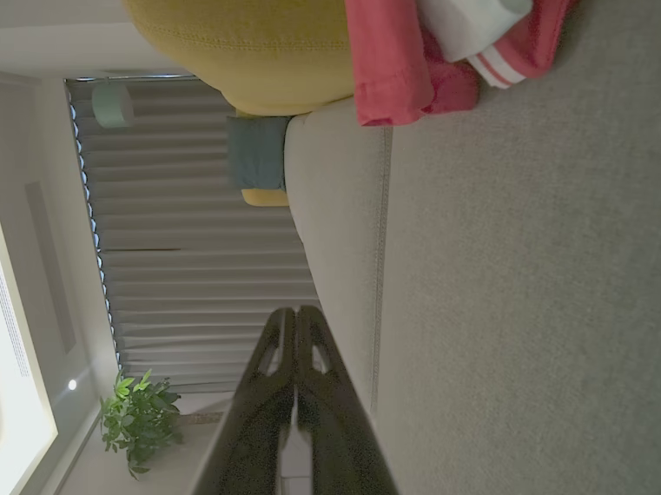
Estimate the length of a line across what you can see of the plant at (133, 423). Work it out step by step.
True span ≈ 66.6 cm
Edge pixels: (106, 447), (170, 392)
Span in pixels = √((170 - 106)² + (447 - 392)²) = 84 px
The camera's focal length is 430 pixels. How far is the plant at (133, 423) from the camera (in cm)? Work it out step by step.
Depth = focal length · true span / span in pixels = 430 · 66.6 / 84 = 340.9 cm
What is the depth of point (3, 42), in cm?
186.9
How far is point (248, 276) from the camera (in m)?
4.035
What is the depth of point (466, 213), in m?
0.232
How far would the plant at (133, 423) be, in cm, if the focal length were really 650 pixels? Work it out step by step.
Depth = focal length · true span / span in pixels = 650 · 66.6 / 84 = 515.4 cm
